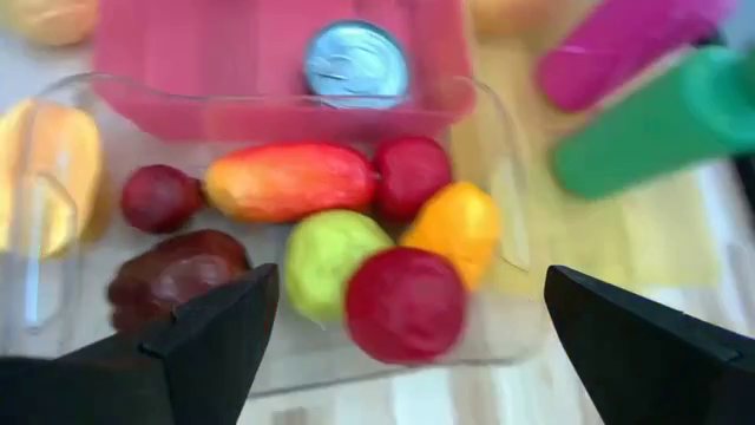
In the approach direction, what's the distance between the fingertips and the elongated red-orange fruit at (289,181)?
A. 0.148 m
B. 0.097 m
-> A.
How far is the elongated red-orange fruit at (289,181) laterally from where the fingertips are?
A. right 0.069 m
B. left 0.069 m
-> B.
